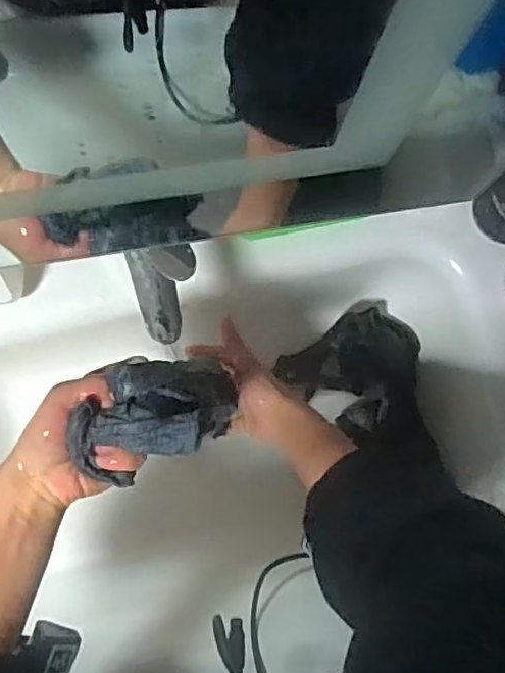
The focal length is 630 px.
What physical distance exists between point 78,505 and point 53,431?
0.274 m

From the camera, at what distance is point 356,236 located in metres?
0.632

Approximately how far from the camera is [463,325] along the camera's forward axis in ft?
2.051

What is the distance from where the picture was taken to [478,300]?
0.619 metres

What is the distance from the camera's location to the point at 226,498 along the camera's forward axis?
67.3cm

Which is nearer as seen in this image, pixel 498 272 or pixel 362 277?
pixel 498 272

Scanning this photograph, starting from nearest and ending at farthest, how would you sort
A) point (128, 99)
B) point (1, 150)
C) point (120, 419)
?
1. point (120, 419)
2. point (1, 150)
3. point (128, 99)

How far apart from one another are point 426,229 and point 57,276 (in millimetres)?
363

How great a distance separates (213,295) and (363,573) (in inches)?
12.01

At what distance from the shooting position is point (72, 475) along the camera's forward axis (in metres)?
0.428

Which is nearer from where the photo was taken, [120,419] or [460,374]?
[120,419]

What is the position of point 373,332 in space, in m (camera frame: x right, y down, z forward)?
(0.128, -0.004, 0.665)

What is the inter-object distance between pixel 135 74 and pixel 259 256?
0.229 meters

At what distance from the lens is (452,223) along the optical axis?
0.619 metres

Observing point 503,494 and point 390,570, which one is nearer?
point 390,570

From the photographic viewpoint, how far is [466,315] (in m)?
0.621

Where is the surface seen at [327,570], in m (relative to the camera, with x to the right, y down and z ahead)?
(0.053, 0.165, 0.443)

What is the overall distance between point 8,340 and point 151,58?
12.52 inches

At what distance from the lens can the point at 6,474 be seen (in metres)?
0.417

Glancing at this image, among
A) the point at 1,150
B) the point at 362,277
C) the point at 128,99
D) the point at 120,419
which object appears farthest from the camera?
the point at 362,277

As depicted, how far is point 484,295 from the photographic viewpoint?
2.028 feet

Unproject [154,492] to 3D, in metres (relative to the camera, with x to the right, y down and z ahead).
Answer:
(-0.106, 0.168, 0.677)

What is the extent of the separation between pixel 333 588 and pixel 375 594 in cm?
3.4
